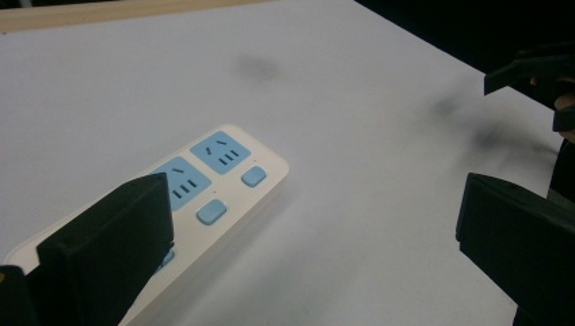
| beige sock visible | false |
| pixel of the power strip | x=210, y=184 |
